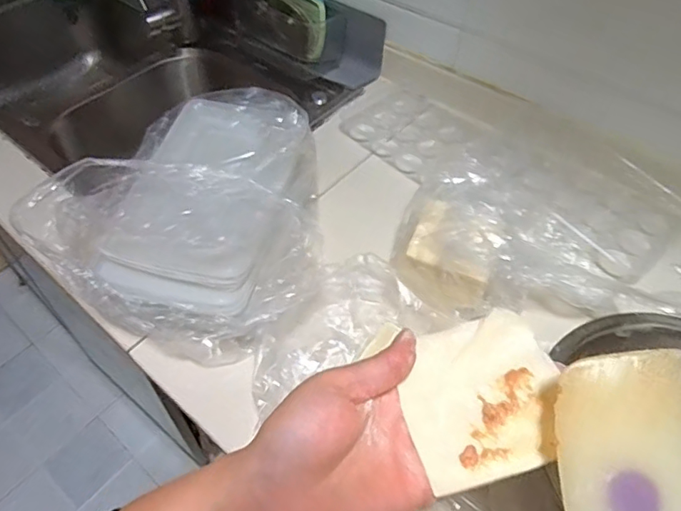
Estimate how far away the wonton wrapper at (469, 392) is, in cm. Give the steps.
Opposite edges: (456, 325), (512, 476)
Actual span ≈ 8.0 cm
Span in the image = √((512 − 456)² + (476 − 325)²) = 161 px
Focal length ≈ 520 px
Depth = focal length × actual span / span in the image = 520 × 8.0 / 161 = 25.8 cm
